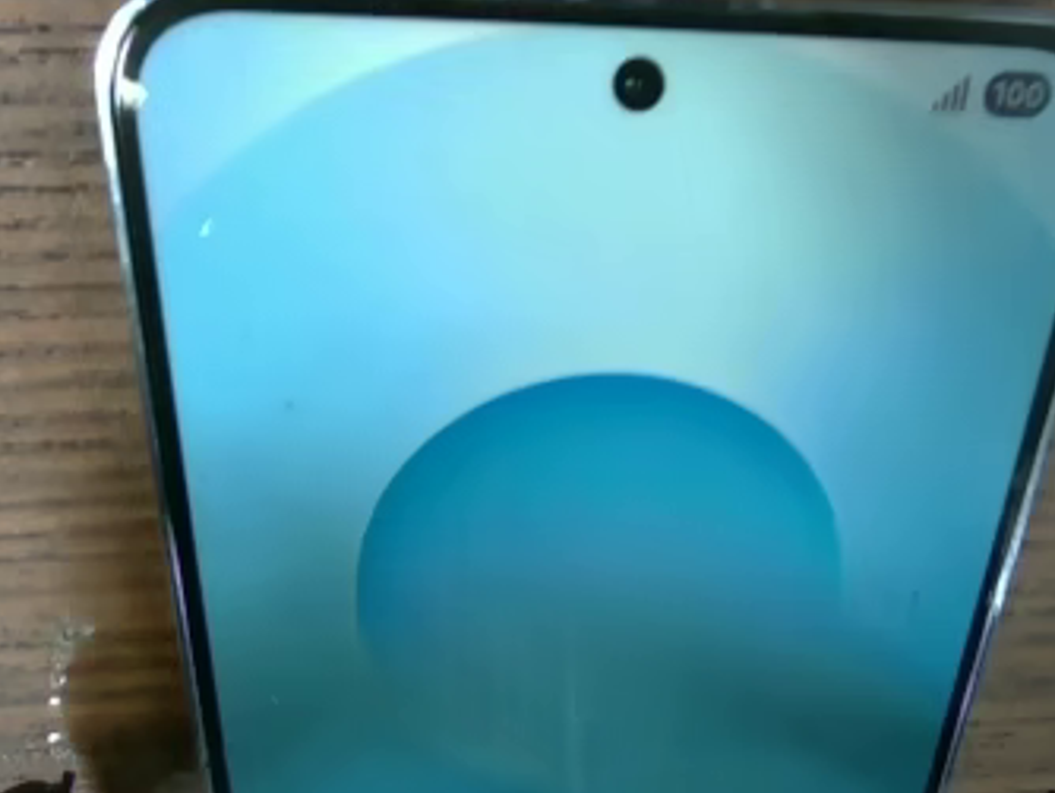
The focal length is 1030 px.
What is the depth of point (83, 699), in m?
0.095
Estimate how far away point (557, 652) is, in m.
0.088
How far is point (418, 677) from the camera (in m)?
0.088
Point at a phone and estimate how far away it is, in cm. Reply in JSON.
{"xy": [614, 266], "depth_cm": 7.3}
